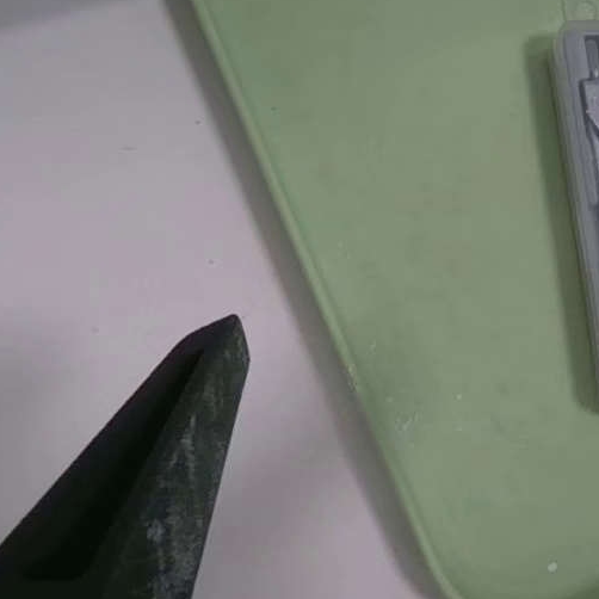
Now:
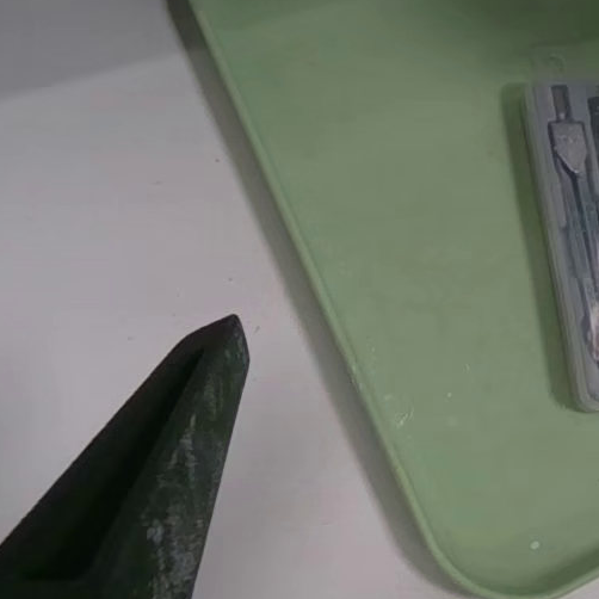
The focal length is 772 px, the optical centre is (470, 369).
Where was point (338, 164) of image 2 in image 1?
[336, 127]
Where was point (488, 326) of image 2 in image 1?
[505, 318]
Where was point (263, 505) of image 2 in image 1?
[247, 521]
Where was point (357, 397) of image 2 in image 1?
[354, 399]
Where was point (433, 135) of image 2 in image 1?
[446, 93]
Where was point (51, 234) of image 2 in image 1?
[6, 209]
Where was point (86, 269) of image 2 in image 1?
[46, 249]
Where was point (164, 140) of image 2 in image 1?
[135, 98]
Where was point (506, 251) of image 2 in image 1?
[527, 230]
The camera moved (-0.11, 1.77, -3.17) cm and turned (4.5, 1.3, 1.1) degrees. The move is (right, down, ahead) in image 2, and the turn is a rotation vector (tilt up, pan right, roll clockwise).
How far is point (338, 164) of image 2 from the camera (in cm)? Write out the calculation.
In image 1: (336, 127)
Lens distortion: small
Without the rotation = (336, 127) rotated by (-4.5, -1.3, -1.1) degrees = (317, 194)
Disparity in y = 194 − 164 = 30 px
Pixels from centre = 194 − 369 = -175 px
Depth = (focal length × move down − pixels from centre × move ahead) ÷ disparity = (772 × 1.77 − (-175) × (-3.17)) ÷ 30 = (1366.44 − 554.75) ÷ 30 = 811.69 ÷ 30 = 27.1 cm
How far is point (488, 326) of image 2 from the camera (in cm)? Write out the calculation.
In image 1: (505, 318)
Lens distortion: small
Without the rotation = (505, 318) rotated by (-4.5, -1.3, -1.1) degrees = (487, 378)
Disparity in y = 378 − 326 = 52 px
Pixels from centre = 378 − 369 = 9 px
Depth = (focal length × move down − pixels from centre × move ahead) ÷ disparity = (772 × 1.77 − 9 × (-3.17)) ÷ 52 = (1366.44 − (-28.53)) ÷ 52 = 1394.97 ÷ 52 = 26.8 cm
